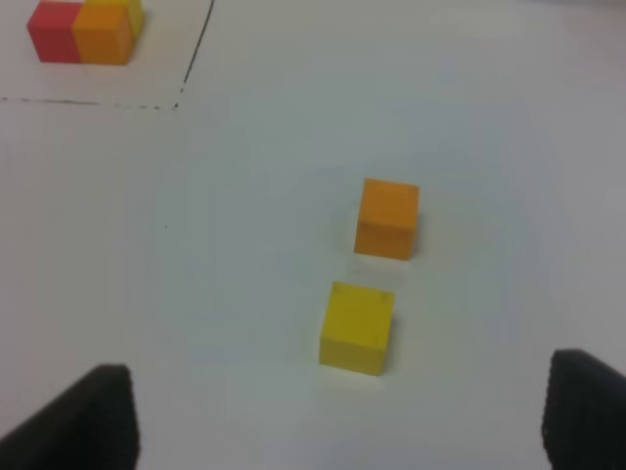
Prompt: Which one's further back, the spot at pixel x=276, y=76 or the orange cube seen at x=388, y=217?
Response: The spot at pixel x=276, y=76

Prompt: The template seen at x=86, y=30 and the yellow cube seen at x=356, y=327: which of them is farther from the lens?
Response: The template

Prompt: Which one is closer up, the spot at pixel x=451, y=264 or the spot at pixel x=393, y=400?
Response: The spot at pixel x=393, y=400

Prompt: need distance the orange cube seen at x=388, y=217 to the template seen at x=86, y=30
(in centimeters)
Response: Approx. 35 cm

Prompt: How much further away from here is the spot at pixel x=199, y=114 than the spot at pixel x=585, y=328 (centimeters)?
Response: Approx. 14 cm

Prompt: Where along the depth axis is the spot at pixel x=606, y=400, counting from the camera (centimeters)?
Response: Approx. 10 cm

